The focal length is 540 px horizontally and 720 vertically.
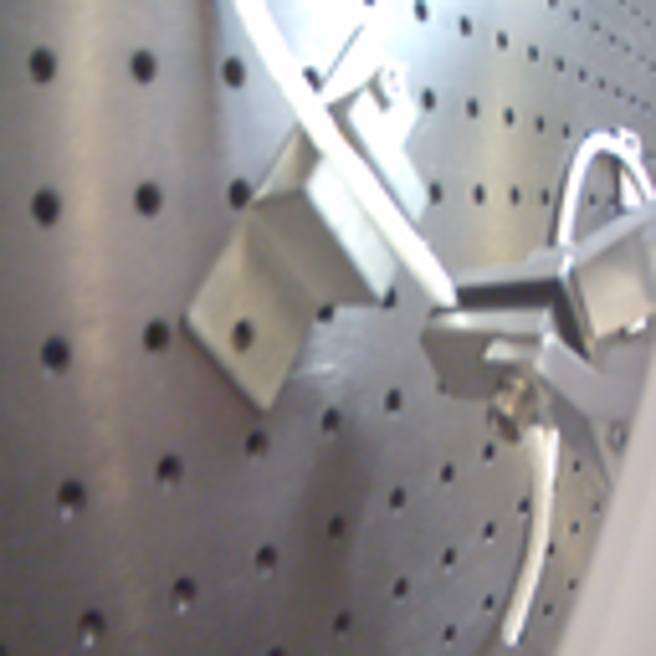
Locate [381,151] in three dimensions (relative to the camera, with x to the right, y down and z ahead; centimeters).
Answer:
(1.2, -3.3, 12.8)

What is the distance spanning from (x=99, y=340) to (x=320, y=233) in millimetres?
54

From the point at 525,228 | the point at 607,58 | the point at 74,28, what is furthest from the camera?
the point at 607,58

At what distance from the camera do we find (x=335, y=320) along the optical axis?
0.156 meters

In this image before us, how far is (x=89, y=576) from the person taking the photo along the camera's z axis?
11.4 centimetres

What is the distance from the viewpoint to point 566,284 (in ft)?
0.349

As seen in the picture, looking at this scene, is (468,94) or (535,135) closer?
(468,94)

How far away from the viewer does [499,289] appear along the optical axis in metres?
0.122

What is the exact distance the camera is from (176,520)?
5.02 inches

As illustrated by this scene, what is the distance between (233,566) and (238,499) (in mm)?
14

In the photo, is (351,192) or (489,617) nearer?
(351,192)

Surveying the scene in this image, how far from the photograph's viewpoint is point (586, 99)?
25.1 centimetres

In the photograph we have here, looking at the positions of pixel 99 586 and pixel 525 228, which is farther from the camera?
pixel 525 228

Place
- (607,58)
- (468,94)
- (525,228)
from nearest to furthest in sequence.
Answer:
(468,94) < (525,228) < (607,58)

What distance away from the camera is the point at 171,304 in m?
0.126

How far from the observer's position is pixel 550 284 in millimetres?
109

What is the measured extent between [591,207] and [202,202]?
209 mm

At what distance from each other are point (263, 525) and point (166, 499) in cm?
2.9

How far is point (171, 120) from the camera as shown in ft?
0.408

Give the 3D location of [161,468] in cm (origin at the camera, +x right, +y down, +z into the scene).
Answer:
(-4.4, 2.6, 13.1)

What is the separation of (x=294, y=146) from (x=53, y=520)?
9.3 centimetres

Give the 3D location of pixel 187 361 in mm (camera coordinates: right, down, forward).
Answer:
(-36, 5, 129)

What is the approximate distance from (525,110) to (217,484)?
0.171m
